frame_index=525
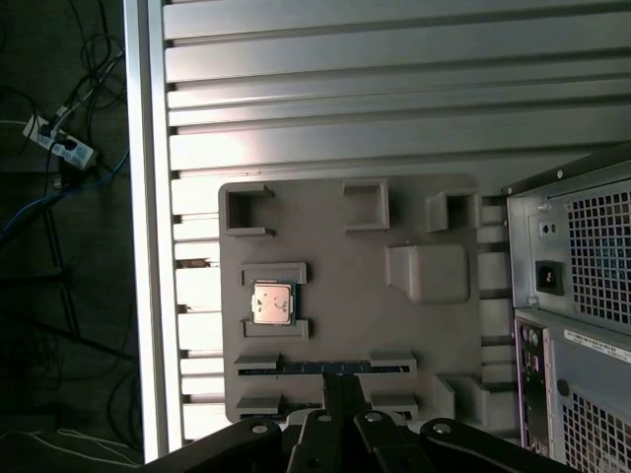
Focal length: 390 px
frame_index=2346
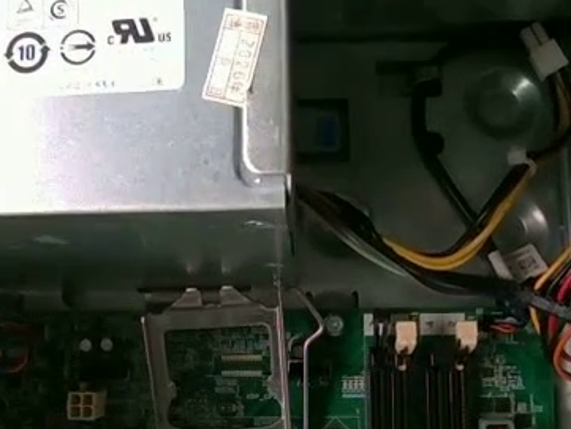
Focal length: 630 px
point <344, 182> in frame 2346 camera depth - 25.0 centimeters
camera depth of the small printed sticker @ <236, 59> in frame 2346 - 9.8 centimeters
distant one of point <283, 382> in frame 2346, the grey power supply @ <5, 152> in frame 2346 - point <283, 382> in frame 2346
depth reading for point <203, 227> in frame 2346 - 10.7 centimeters
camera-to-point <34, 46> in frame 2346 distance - 10.0 centimeters
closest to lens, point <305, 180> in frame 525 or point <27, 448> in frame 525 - point <305, 180> in frame 525
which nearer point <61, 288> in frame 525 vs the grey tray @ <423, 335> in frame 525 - the grey tray @ <423, 335> in frame 525
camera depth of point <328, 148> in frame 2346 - 25.2 centimeters
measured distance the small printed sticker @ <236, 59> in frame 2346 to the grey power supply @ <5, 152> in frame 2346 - 3.9 centimeters
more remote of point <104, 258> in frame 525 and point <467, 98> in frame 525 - point <104, 258> in frame 525
